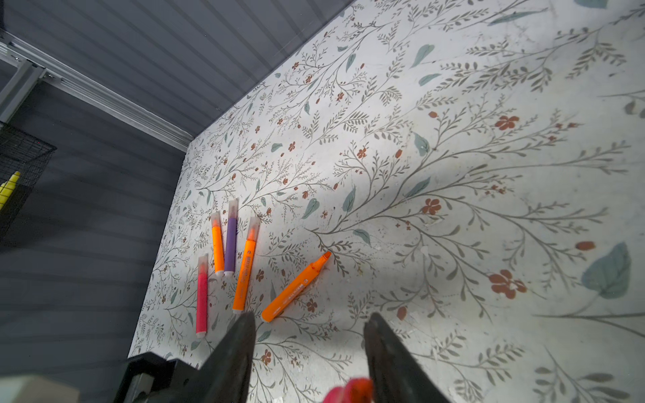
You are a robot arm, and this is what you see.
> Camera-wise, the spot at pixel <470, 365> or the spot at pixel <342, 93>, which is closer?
the spot at pixel <470, 365>
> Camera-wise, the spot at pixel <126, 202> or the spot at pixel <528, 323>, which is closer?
the spot at pixel <528, 323>
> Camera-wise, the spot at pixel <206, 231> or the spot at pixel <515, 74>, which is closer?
the spot at pixel <515, 74>
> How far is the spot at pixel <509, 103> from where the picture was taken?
19.8 centimeters
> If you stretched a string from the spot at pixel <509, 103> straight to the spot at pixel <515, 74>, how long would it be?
2.9 centimeters
